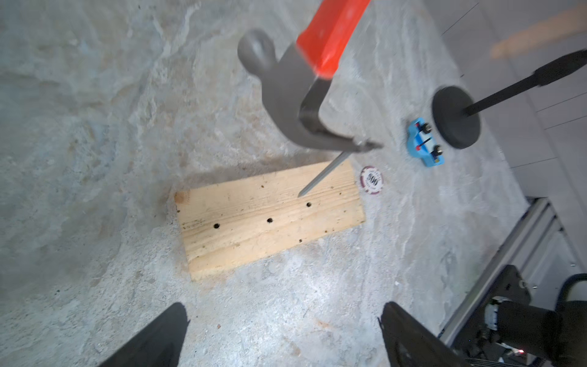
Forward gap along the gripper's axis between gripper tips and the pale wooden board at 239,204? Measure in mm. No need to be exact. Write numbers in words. One hundred ten millimetres
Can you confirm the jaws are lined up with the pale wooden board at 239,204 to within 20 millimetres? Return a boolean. False
